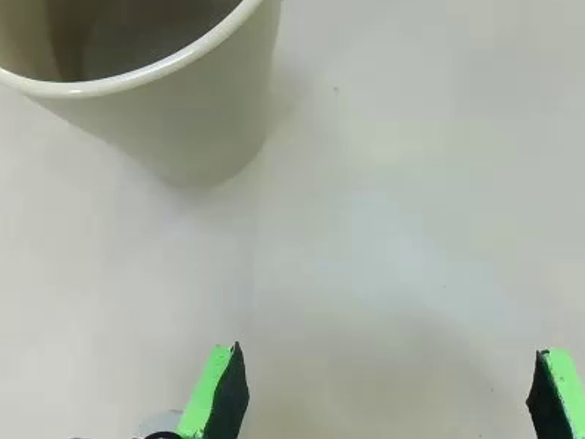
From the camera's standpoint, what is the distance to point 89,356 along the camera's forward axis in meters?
0.25

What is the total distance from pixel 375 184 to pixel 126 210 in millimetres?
126

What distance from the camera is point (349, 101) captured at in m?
0.27

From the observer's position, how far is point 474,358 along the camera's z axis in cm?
25.3

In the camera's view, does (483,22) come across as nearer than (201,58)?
No

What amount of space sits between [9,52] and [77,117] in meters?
0.04

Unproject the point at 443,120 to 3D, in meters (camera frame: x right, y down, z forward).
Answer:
(0.079, -0.052, 0.267)

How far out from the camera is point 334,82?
0.881 feet

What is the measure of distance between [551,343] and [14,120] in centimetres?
31.5

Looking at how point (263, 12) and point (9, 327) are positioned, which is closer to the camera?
point (263, 12)

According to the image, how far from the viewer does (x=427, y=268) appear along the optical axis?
0.847 ft

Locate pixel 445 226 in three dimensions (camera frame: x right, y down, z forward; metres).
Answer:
(0.077, 0.004, 0.261)

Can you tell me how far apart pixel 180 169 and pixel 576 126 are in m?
0.21

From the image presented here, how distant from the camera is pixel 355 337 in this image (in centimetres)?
25.4

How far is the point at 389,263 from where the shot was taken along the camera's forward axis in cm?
25.8

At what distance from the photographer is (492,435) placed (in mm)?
249

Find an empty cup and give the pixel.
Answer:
[132,0]

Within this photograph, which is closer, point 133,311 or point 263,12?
point 263,12
